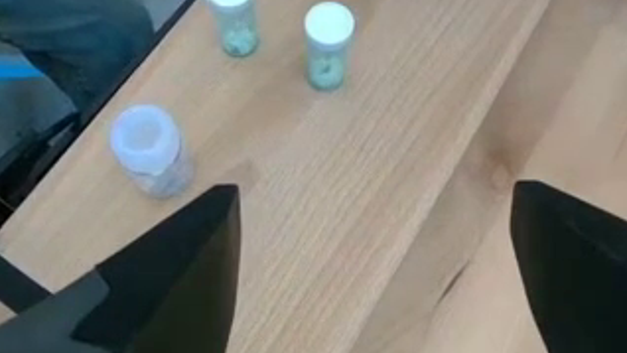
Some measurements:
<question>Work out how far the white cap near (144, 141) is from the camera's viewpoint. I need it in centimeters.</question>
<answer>30.8 cm</answer>
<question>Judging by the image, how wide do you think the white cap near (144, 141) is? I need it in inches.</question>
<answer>1.4 in</answer>
